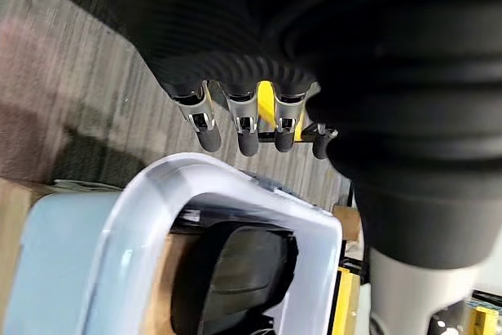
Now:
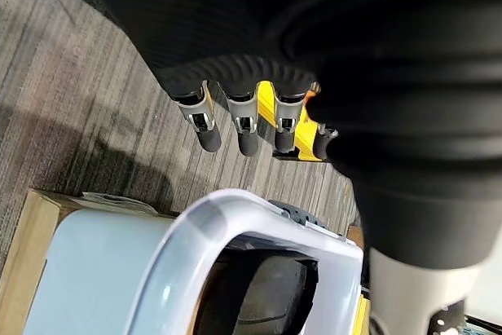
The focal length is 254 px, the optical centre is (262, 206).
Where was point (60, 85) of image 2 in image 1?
[21, 69]
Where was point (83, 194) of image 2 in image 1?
[57, 182]
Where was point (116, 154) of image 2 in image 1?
[86, 140]
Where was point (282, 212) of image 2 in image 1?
[251, 179]
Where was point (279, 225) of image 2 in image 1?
[247, 191]
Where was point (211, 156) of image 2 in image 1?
[189, 141]
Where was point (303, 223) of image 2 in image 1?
[272, 190]
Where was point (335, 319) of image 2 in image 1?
[316, 288]
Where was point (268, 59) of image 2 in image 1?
on the gripper
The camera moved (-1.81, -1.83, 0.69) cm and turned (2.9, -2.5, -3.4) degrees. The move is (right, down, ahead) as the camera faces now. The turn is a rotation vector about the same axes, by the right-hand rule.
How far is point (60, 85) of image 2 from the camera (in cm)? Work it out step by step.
In image 1: (21, 69)
Lens distortion: small
Corrected for the turn = (21, 69) rotated by (-2.9, 2.5, 3.4) degrees = (55, 77)
Disparity in y = 77 - 85 = -8 px, too small to triangulate
Estimated depth ~ 42.2 cm
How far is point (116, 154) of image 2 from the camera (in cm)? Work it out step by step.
In image 1: (86, 140)
Lens distortion: small
Corrected for the turn = (86, 140) rotated by (-2.9, 2.5, 3.4) degrees = (108, 146)
Disparity in x = 108 - 116 = -8 px, too small to triangulate
Estimated depth ~ 51.0 cm
